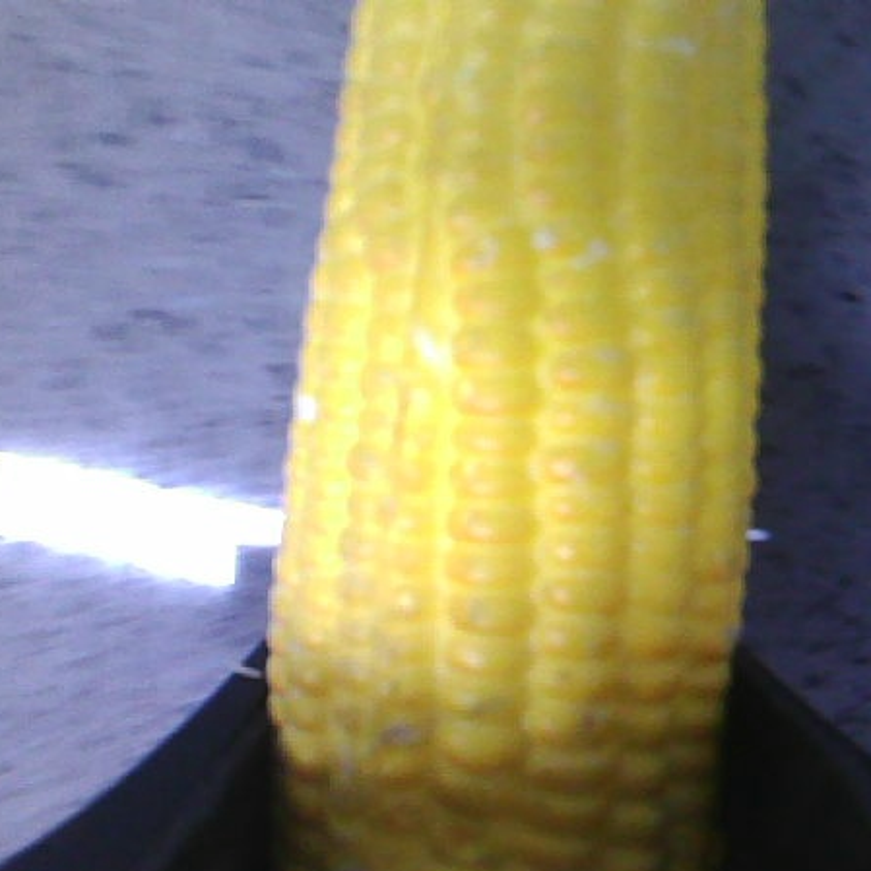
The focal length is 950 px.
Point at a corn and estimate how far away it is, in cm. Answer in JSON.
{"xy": [507, 596], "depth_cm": 8.0}
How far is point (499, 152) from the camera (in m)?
0.084
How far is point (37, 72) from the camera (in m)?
0.148
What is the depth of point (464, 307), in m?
0.082
